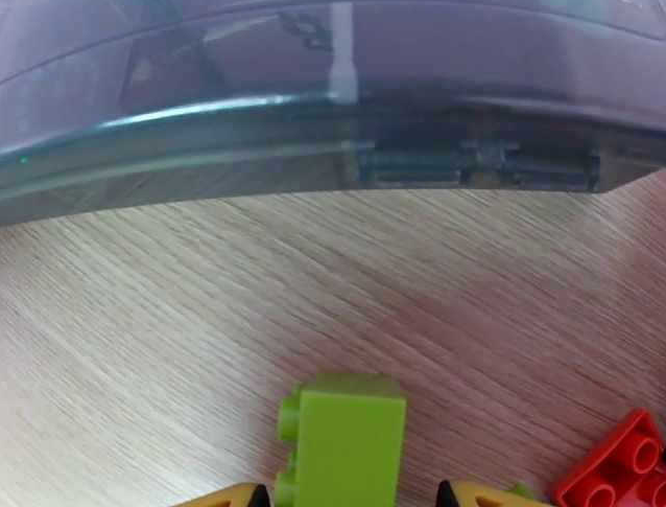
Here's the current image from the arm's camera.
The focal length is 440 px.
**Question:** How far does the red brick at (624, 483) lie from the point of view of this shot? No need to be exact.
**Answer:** ~0.08 m

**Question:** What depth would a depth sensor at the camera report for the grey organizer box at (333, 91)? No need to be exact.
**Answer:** ~0.05 m

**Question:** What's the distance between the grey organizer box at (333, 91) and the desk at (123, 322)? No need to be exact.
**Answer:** ~0.09 m

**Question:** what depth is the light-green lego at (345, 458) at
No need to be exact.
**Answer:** ~0.07 m

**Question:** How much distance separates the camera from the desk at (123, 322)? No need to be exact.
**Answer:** ~0.11 m

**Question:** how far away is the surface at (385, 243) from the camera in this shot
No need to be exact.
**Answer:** ~0.11 m

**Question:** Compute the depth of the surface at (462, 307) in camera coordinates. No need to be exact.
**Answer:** ~0.11 m

